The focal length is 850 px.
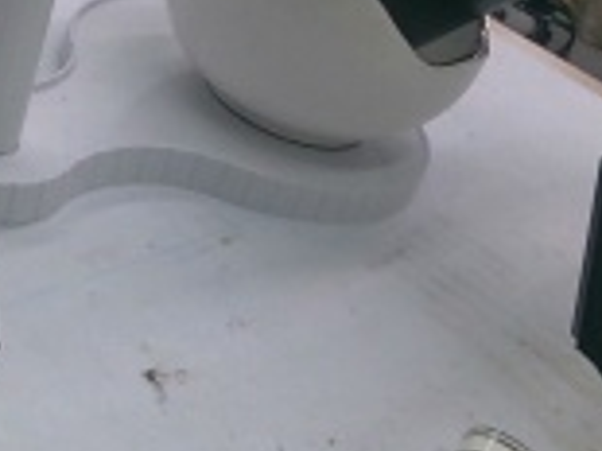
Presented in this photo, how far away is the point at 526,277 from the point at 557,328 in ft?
0.098

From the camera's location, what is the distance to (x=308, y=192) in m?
0.317

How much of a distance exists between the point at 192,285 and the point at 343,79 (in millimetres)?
94

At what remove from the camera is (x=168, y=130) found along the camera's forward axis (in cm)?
31.0

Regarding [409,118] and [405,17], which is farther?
[409,118]

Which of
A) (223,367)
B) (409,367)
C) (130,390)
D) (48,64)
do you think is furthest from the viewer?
(48,64)

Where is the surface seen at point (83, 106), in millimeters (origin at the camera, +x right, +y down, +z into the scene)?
(-80, -43, 301)

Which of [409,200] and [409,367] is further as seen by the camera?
[409,200]

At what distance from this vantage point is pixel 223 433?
0.220m

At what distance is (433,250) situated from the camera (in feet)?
1.127

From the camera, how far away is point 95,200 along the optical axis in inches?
11.01

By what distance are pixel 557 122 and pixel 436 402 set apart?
0.319 metres

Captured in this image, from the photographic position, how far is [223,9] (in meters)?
0.298

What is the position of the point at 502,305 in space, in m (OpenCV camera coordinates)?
(0.076, 0.030, 0.332)

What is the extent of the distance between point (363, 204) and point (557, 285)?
0.091m

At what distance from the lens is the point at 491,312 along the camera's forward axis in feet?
1.059

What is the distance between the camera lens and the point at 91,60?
0.333 meters

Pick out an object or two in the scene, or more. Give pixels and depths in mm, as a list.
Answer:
- round white bowl (301,29): 291 mm
